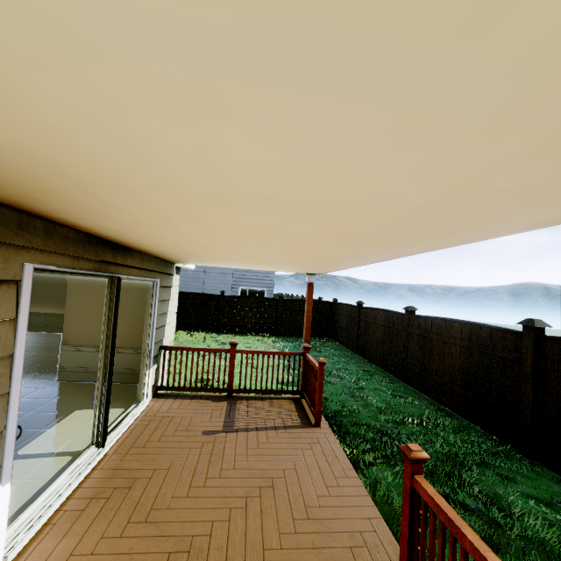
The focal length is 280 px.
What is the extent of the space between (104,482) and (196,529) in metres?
1.18

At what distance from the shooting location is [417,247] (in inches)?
89.0

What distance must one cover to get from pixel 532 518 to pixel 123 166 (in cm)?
523

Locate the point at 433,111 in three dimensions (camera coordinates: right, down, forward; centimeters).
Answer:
(35, -38, 64)

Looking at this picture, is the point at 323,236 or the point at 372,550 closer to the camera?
the point at 323,236

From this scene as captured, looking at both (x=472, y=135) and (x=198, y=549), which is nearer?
(x=472, y=135)

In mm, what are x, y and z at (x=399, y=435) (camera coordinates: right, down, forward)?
(2130, 2775, 5031)

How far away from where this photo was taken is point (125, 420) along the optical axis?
3.95 m

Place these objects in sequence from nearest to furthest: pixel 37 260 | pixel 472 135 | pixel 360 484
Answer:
pixel 472 135, pixel 37 260, pixel 360 484

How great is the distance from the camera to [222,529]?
239cm

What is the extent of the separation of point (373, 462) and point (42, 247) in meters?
4.78

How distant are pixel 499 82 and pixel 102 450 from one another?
4398 mm

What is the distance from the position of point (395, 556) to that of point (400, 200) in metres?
2.80

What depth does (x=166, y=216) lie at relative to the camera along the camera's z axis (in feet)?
5.97

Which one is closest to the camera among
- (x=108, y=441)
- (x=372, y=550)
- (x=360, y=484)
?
(x=372, y=550)

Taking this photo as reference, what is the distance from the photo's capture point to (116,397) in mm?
4930

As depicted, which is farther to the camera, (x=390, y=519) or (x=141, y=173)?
(x=390, y=519)

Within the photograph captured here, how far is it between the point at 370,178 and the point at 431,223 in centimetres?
72

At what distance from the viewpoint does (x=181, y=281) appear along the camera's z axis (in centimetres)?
1991

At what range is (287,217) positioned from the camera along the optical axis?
1.63 meters

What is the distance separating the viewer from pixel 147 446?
352 centimetres

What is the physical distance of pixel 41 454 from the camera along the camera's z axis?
3223 mm

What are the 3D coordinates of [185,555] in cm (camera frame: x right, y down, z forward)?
(-73, 210, 214)
